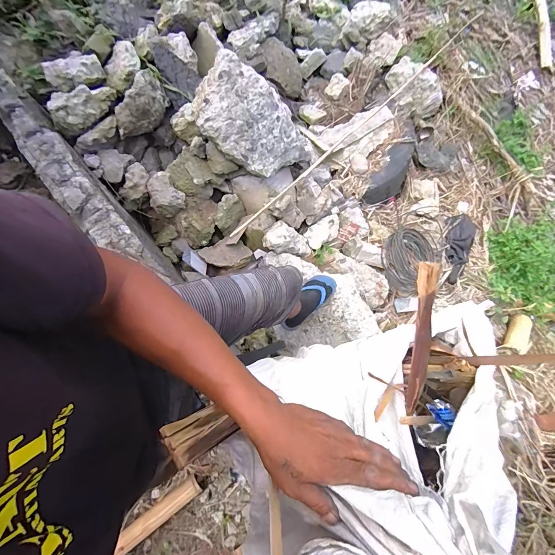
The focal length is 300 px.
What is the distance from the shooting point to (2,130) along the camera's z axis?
1.303m

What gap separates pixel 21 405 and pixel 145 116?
120.0 cm

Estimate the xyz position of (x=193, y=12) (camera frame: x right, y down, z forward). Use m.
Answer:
(-0.401, -1.258, 1.423)

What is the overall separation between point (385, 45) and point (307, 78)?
60.7cm

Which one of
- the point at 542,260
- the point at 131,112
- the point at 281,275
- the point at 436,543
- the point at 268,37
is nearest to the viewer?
the point at 436,543

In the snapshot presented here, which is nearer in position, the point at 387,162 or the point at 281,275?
the point at 281,275

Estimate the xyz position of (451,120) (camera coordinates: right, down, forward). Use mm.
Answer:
(1126, -1017, 1939)

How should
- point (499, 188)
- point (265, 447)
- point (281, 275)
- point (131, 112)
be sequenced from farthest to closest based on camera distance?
1. point (499, 188)
2. point (131, 112)
3. point (281, 275)
4. point (265, 447)

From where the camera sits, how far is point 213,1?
146.2 centimetres

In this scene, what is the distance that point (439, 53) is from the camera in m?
1.956

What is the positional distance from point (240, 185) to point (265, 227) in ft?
0.698

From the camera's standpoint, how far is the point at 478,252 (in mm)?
1811

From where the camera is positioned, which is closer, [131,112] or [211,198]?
[131,112]

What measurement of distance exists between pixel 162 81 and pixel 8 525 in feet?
4.471

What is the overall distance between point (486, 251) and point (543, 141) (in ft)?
3.389

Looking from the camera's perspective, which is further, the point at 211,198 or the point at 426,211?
the point at 426,211

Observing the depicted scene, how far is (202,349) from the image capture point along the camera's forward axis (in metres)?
0.319

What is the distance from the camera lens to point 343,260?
1427 millimetres

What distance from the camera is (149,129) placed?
116.8 centimetres

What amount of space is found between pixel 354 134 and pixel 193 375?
5.423 feet

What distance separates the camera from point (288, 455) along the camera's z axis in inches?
12.23

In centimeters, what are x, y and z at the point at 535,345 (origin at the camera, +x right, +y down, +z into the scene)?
(149.9, 39.4, 174.5)

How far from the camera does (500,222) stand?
191.0cm
